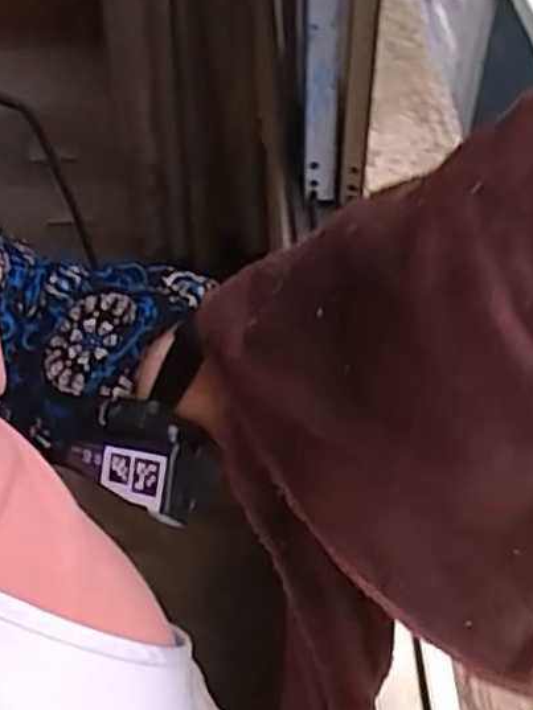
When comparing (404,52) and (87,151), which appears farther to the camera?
(87,151)

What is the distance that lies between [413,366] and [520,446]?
4.2cm

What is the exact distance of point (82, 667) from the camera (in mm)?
241

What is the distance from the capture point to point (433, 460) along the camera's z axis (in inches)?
10.04

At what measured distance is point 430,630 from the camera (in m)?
0.30

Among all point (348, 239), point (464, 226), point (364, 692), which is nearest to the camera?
point (464, 226)

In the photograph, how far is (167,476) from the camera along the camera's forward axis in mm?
322

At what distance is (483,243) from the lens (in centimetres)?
22.5

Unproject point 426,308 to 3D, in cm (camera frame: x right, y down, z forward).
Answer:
(4.5, -1.3, 23.1)

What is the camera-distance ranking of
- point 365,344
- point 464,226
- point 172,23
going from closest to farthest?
point 464,226 < point 365,344 < point 172,23

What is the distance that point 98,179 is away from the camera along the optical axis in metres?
1.89

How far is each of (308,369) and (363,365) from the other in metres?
0.03

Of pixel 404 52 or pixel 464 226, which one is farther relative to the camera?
pixel 404 52

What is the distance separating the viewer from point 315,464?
28.9 cm

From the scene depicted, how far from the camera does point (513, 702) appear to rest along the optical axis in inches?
16.72

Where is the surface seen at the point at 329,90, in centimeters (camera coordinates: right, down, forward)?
(4.7, -19.6, 62.6)

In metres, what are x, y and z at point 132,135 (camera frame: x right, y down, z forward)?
(-0.297, -0.480, 1.834)

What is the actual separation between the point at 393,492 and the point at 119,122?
5.578ft

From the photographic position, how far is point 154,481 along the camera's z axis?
1.068 ft

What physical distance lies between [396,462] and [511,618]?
0.09 meters

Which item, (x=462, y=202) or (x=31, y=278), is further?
(x=31, y=278)

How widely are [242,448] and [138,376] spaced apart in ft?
0.22

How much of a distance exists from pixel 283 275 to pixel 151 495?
0.341 feet
